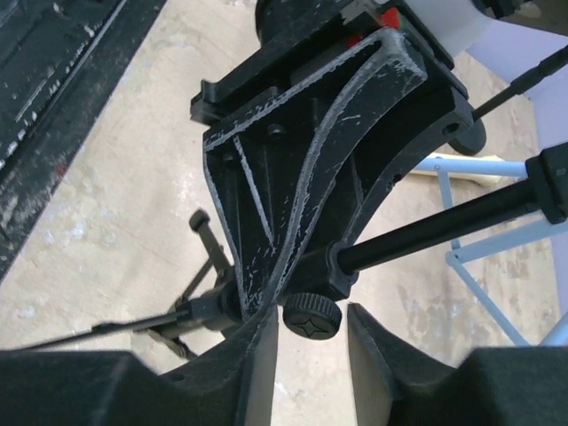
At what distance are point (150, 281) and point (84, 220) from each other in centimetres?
7.4

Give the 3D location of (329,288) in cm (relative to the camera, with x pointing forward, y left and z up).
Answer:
(15.0, -1.8, -3.0)

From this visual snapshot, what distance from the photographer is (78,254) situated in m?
0.33

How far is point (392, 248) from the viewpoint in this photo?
14.6 centimetres

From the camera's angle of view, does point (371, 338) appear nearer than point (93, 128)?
Yes

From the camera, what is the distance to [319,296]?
151 mm

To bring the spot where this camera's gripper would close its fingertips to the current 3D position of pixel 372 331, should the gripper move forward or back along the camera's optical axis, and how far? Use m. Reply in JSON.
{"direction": "back", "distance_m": 0.044}

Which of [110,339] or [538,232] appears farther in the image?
[538,232]

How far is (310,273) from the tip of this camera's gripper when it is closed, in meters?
0.02

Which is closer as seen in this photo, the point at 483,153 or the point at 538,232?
the point at 538,232

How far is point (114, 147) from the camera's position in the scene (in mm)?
370

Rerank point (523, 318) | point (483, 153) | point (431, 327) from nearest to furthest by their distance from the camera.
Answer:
1. point (431, 327)
2. point (523, 318)
3. point (483, 153)

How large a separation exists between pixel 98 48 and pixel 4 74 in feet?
0.28

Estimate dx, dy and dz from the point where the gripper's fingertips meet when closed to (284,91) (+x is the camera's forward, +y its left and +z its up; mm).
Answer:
(9, 10, 86)

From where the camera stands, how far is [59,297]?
12.20 inches

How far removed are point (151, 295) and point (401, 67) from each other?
11.32 inches

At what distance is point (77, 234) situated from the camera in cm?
33.1

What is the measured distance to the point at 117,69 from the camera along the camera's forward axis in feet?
1.32

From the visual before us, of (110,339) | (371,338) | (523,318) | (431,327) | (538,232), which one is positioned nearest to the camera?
(371,338)

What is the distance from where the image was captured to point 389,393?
69mm

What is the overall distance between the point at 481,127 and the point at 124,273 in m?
0.59

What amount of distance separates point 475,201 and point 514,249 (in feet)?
1.80

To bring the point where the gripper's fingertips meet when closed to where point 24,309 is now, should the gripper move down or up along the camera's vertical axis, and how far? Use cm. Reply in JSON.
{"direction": "down", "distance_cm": 3.3}

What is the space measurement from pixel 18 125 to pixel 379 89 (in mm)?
331

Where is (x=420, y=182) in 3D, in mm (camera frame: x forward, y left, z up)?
(538, -196, 44)

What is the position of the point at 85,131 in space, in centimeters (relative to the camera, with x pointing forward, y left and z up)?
(36.9, 18.0, 7.4)

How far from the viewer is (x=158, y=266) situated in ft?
1.14
